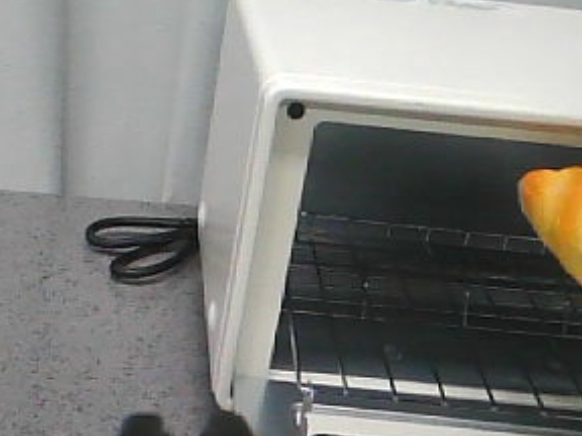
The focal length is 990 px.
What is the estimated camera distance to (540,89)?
46.6cm

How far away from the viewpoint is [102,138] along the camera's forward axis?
2.441 feet

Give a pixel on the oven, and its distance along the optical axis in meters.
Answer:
(431, 63), 0.480 meters

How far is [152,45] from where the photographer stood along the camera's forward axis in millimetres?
713

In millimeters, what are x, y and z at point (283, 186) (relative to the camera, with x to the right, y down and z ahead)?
(-3, -14, 449)

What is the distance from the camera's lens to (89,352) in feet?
1.868

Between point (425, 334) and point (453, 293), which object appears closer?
point (425, 334)

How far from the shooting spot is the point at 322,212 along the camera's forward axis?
0.659 metres

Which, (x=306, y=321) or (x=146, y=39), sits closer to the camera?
(x=306, y=321)

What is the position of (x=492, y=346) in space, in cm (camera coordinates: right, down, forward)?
(11.2, 7.2, 57.6)

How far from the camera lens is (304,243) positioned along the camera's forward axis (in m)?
0.643

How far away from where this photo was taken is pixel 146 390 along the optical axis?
548 millimetres

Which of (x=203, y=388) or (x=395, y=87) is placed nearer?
(x=395, y=87)

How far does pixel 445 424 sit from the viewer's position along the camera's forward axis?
0.501m

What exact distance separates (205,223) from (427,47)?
187mm

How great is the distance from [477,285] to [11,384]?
0.294m

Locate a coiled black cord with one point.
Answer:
(142, 247)

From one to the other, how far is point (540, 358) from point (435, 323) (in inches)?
2.32

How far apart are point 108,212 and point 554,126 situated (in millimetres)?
377
